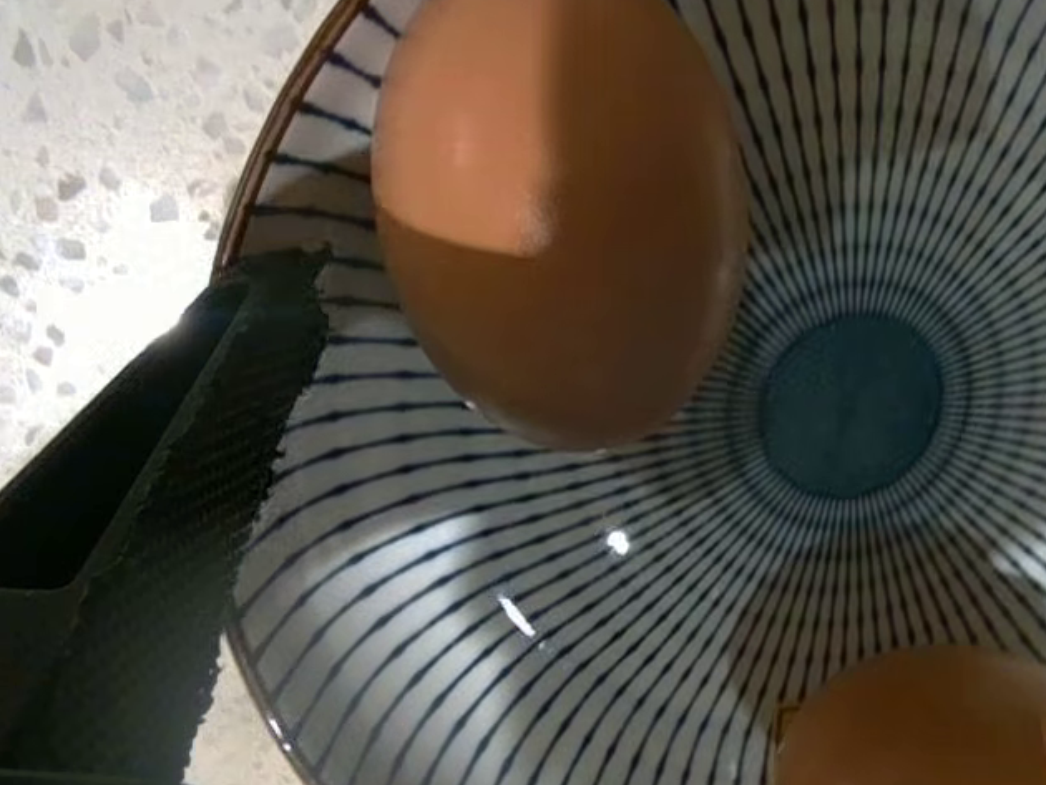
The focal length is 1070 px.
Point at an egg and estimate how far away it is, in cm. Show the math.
Pixel: (558, 176)
Opposite edges: (374, 193), (744, 193)
Span in pixels = 744 - 374 = 370 px
Physical span ≈ 4.1 cm
Distance = focal length × physical span / span in pixels = 1070 × 4.1 / 370 = 11.9 cm
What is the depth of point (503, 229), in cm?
11.1
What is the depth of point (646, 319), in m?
0.117
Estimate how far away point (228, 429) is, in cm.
10.1
